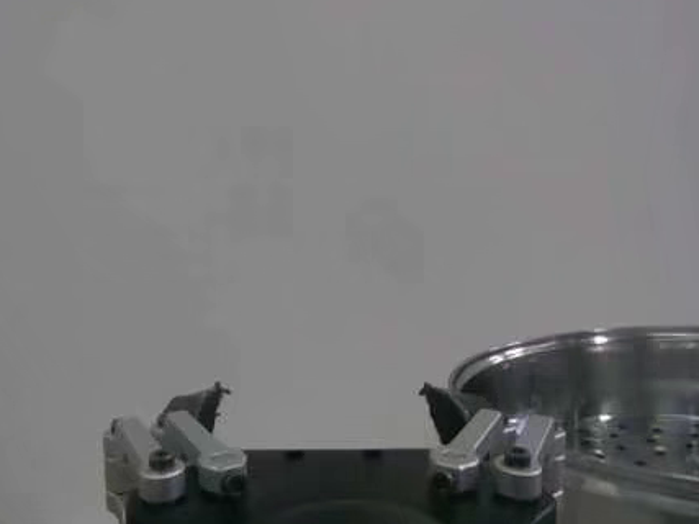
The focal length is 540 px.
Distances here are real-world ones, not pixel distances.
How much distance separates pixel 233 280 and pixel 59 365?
0.223 meters

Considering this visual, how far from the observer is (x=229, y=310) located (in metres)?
0.613

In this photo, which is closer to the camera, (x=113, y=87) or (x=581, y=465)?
(x=581, y=465)

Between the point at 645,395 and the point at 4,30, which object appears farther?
the point at 4,30

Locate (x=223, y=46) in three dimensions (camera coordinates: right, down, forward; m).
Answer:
(-0.140, -0.237, 0.586)

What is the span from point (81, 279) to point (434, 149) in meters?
0.431

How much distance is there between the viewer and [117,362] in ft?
1.959

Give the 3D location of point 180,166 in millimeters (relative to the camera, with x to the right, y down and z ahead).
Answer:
(-190, -107, 591)

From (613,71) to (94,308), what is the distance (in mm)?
657

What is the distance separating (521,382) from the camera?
429 millimetres

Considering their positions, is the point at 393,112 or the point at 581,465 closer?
the point at 581,465

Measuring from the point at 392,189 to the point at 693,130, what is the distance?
0.367 m

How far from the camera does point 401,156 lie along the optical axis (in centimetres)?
63.0

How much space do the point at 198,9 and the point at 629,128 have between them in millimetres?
514

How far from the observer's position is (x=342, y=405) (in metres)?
0.646

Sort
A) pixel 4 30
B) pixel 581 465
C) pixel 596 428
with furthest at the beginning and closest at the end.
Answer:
pixel 4 30 → pixel 596 428 → pixel 581 465

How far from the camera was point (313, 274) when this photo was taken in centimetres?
62.5

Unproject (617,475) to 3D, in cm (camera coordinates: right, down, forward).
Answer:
(11.1, 8.9, 23.3)

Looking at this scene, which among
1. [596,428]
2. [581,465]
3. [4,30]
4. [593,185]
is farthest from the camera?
[593,185]

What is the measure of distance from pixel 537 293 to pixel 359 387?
0.797 feet

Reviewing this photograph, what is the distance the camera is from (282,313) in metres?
0.624

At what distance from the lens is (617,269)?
2.254ft

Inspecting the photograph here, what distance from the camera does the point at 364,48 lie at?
2.001 ft
